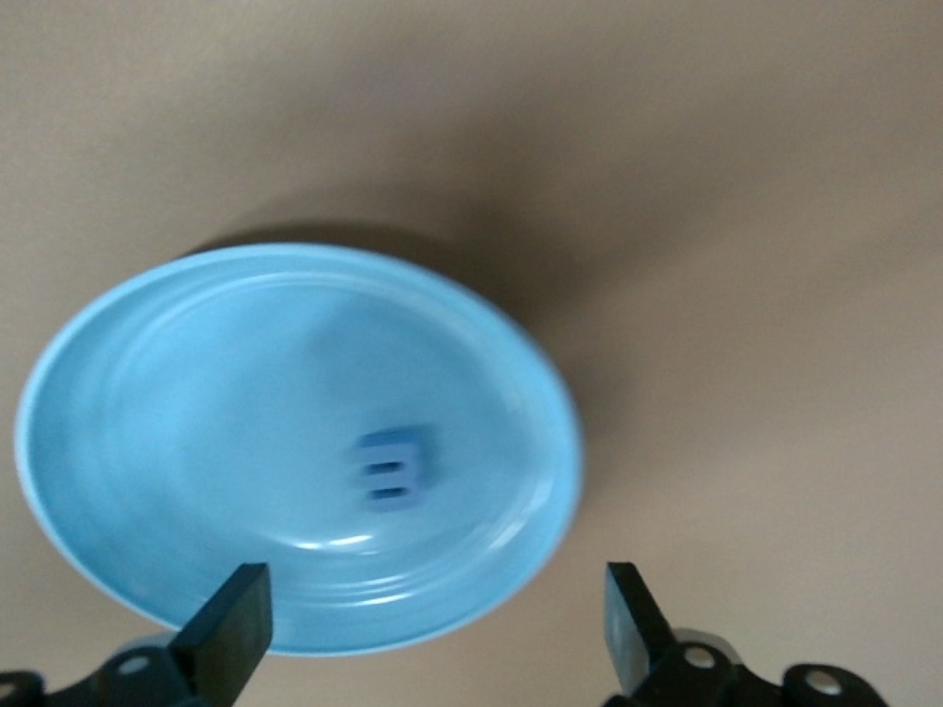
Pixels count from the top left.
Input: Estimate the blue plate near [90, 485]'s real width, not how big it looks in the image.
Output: 7.6 in, roughly.
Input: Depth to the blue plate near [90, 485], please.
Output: Maybe 8.4 in.
